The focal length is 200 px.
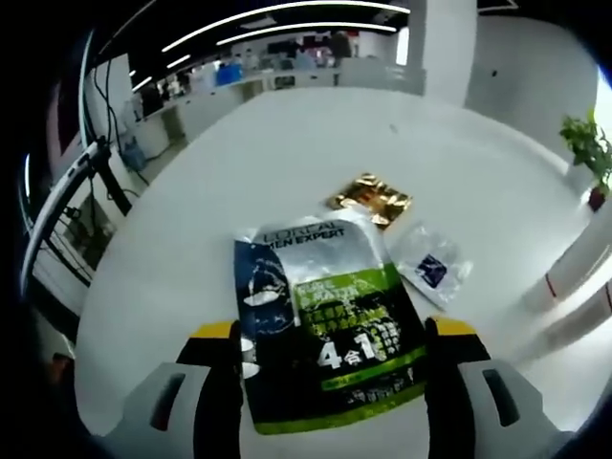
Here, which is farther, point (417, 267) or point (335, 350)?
point (417, 267)

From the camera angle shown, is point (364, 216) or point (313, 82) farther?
point (313, 82)

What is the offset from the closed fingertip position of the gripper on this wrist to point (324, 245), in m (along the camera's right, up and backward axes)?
(0.002, 0.043, -0.032)

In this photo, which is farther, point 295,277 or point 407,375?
point 295,277

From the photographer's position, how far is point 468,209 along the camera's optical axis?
18.5cm

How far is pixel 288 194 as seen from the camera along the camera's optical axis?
0.662ft

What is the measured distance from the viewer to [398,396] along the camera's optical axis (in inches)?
3.33

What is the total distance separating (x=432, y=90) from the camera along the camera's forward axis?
172.2 cm

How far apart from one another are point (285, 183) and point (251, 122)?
0.926 ft

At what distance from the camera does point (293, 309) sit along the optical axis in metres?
0.123

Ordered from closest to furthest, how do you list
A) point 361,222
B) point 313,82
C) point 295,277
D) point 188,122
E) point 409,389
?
point 409,389 → point 295,277 → point 361,222 → point 313,82 → point 188,122

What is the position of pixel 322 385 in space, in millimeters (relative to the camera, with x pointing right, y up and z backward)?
(-2, -85, -92)

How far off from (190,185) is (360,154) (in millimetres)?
237

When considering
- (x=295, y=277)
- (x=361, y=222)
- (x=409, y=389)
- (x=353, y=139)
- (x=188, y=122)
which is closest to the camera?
(x=409, y=389)

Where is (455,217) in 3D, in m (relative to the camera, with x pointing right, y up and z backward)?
(0.133, 0.019, -0.177)

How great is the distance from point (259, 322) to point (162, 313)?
0.301 ft

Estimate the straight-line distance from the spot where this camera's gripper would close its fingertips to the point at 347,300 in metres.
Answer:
0.019

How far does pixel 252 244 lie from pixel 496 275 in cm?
21.6

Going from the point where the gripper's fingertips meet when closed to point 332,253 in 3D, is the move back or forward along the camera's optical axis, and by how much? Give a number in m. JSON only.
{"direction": "forward", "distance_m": 0.027}

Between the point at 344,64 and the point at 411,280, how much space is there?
111.1 centimetres

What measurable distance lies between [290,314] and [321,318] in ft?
0.067

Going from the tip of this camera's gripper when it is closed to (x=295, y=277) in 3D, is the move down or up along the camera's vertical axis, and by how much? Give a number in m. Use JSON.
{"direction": "up", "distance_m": 0.021}

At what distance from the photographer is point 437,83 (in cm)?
163.4

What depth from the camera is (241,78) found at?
1.714 meters

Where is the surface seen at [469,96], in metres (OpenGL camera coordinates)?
(1.928, 1.876, -1.712)

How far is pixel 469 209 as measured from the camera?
7.28 inches

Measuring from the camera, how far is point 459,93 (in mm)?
1661
